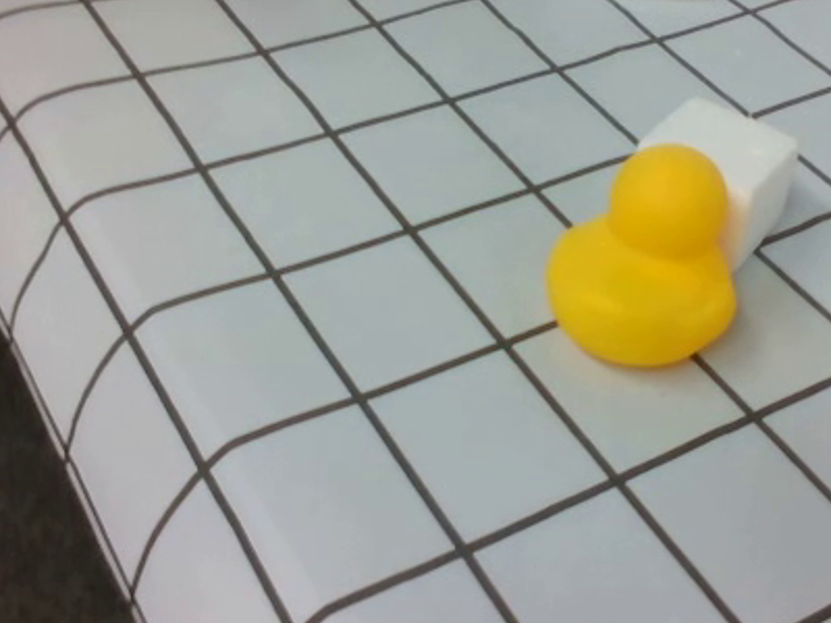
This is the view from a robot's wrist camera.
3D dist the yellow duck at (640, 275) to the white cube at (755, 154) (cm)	5.1
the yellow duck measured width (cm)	4.1
